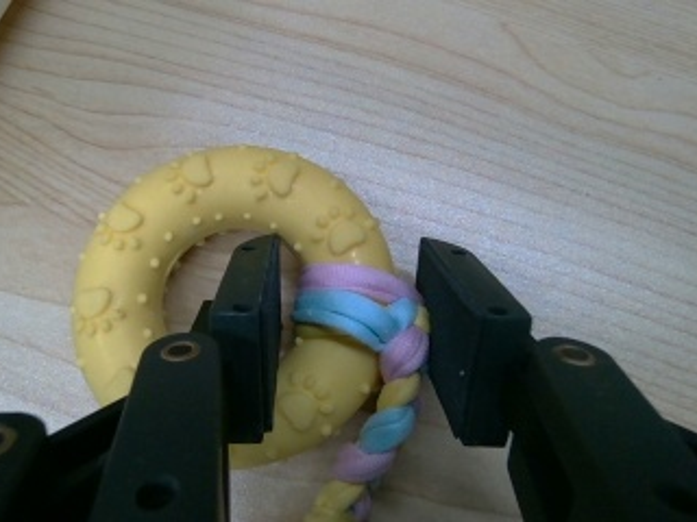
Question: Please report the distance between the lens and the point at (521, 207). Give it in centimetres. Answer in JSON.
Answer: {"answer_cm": 12.1}

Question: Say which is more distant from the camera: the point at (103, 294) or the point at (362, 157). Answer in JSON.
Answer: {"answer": "point at (362, 157)"}

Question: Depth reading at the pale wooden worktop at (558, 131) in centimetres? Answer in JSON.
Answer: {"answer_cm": 12.6}

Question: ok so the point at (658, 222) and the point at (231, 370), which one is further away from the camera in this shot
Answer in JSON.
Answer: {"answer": "point at (658, 222)"}

